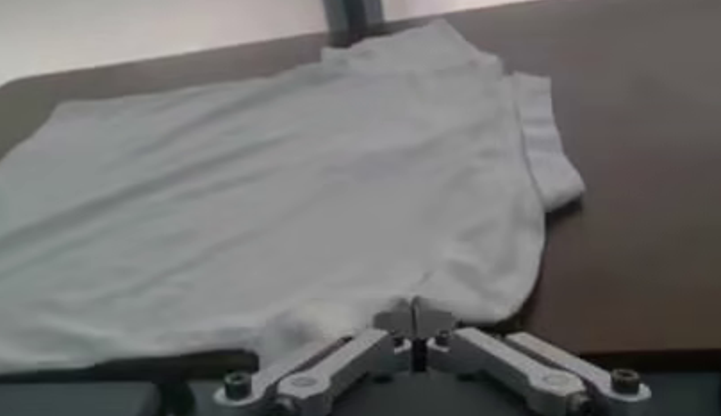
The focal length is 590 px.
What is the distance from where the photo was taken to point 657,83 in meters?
0.572

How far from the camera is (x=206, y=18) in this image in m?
1.003

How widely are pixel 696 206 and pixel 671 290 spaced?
99 millimetres

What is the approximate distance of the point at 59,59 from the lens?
106.3 centimetres

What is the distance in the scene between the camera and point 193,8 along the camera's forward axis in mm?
997

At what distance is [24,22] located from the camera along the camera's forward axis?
1.038 metres

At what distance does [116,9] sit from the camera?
1.011 meters

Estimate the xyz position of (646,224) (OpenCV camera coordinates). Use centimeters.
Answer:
(19.7, 1.1, 39.6)

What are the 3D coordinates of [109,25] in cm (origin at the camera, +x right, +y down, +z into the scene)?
(-43.7, -31.8, 102.6)

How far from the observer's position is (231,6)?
98.9cm

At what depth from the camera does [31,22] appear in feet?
3.401

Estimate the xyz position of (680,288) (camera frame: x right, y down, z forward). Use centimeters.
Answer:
(18.8, 4.7, 33.8)

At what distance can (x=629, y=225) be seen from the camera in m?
0.400
